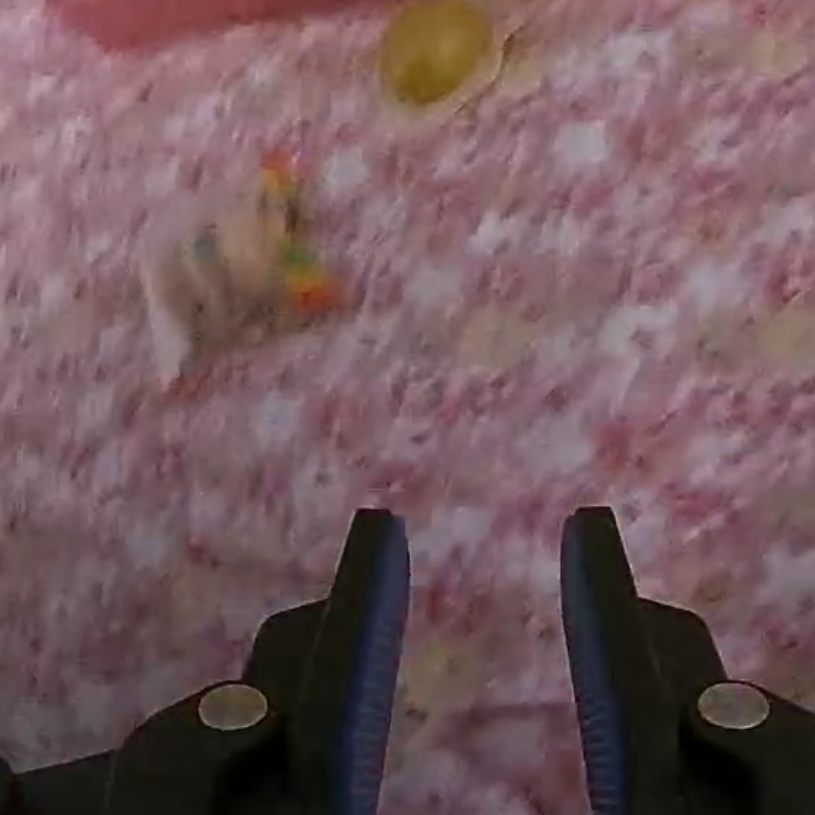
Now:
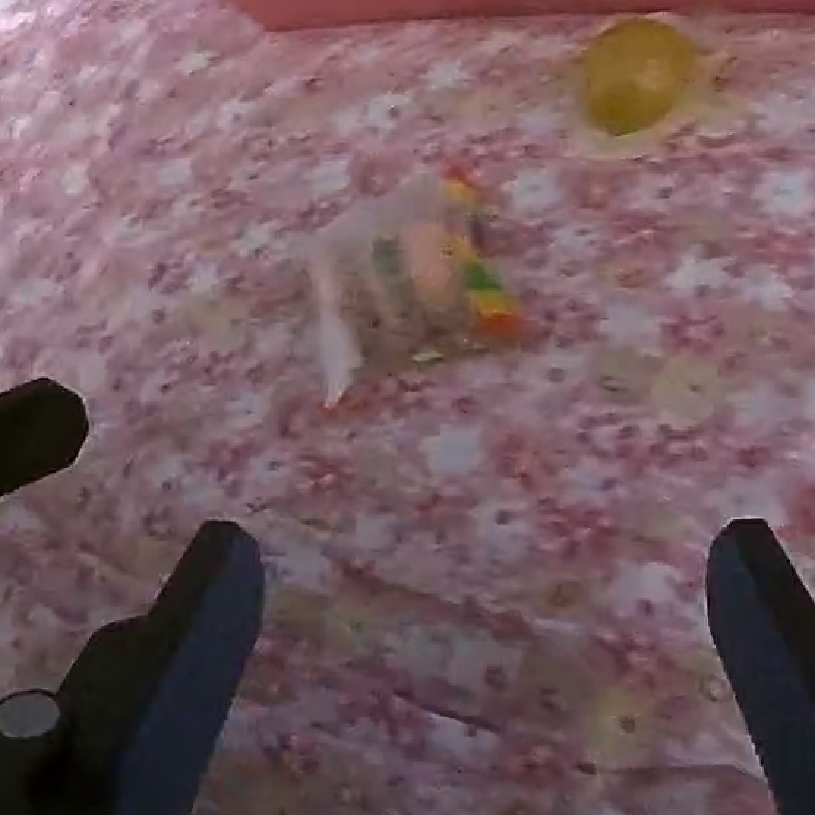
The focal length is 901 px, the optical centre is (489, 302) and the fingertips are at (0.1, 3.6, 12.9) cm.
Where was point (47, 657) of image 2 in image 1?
out of view
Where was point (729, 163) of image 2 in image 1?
[527, 121]
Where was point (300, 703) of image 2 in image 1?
[151, 677]
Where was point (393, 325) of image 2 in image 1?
[217, 310]
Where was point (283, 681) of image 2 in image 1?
[134, 657]
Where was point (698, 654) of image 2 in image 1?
[514, 593]
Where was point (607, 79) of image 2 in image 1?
[407, 56]
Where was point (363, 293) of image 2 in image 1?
[188, 283]
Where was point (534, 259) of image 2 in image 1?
[347, 234]
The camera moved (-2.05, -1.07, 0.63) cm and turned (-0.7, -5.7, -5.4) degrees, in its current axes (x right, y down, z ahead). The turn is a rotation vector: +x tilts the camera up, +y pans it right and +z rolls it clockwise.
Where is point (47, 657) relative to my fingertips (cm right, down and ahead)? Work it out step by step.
In image 1: out of view, so can't triangulate
Estimated depth ≈ 18.5 cm
Right of the camera ≈ -10.6 cm
Down from the camera ≈ 8.5 cm
From the fingertips = (right, down, depth) - fingertips = (-10.6, 8.5, 18.5) - (0.1, 3.6, 12.9) = (-10.7, 4.9, 5.6) cm
Between the fingers? no
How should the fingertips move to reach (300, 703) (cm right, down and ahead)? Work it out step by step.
In image 1: (151, 677)
Lens distortion: too large to triangulate
Estimated depth ≈ 16.0 cm
Right of the camera ≈ -3.7 cm
Down from the camera ≈ 7.8 cm
From the fingertips = (right, down, depth) - fingertips = (-3.7, 7.8, 16.0) - (0.1, 3.6, 12.9) = (-3.8, 4.2, 3.1) cm
Between the fingers? no
